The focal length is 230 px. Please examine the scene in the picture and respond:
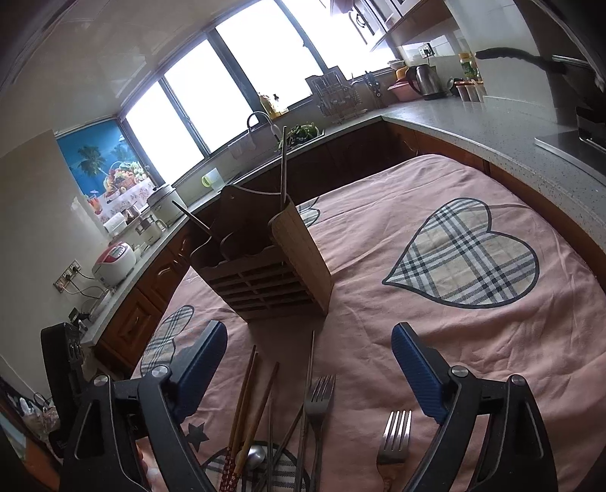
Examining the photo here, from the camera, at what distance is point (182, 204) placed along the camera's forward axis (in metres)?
1.67

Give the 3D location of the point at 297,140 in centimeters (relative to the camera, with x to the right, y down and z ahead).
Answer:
(-6.5, -77.3, 137.0)

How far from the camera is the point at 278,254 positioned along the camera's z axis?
23.8 centimetres

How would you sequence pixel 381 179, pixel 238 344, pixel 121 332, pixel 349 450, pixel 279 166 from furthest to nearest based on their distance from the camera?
pixel 279 166 → pixel 121 332 → pixel 381 179 → pixel 238 344 → pixel 349 450

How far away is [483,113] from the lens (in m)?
0.45

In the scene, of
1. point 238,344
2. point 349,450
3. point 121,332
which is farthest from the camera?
point 121,332

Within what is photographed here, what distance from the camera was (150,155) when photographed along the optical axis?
6.365 feet

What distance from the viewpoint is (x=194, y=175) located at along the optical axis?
190.1 cm

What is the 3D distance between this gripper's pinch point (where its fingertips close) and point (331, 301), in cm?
17.6

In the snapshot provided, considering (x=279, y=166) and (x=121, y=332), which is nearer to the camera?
(x=121, y=332)

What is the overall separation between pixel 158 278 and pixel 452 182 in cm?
138.7

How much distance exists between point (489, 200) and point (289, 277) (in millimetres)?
318

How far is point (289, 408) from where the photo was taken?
0.20m

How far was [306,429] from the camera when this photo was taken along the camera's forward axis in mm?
179

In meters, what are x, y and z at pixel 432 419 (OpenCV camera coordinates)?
(0.098, 0.127, 0.133)

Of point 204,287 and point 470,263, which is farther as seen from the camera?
point 204,287

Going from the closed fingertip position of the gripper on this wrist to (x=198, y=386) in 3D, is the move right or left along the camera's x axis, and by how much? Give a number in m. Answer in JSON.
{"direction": "left", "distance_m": 0.045}

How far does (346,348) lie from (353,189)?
41.4cm

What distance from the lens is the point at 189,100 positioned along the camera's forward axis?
5.323 ft

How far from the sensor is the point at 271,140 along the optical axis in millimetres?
1654

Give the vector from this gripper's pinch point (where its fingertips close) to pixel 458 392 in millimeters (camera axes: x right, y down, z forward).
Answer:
(49, 8, -73)

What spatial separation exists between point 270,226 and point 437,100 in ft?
4.08

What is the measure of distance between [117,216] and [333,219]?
1.88 m

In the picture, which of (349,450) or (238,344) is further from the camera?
(238,344)

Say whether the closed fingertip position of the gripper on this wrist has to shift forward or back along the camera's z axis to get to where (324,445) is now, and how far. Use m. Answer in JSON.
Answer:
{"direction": "forward", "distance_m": 0.029}

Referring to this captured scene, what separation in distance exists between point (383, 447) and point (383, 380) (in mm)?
66

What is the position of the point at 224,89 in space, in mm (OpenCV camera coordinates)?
(-745, -1521, 1581)
